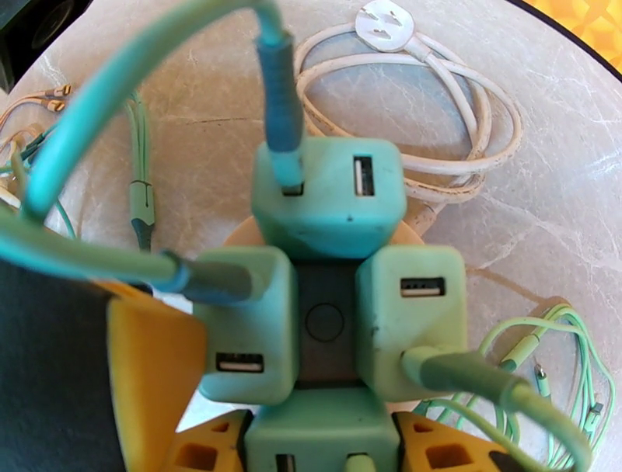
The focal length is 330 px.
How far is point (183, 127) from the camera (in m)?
0.16
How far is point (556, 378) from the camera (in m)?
0.15
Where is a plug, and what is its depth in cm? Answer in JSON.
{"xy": [346, 212], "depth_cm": 7.9}
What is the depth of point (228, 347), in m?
0.07
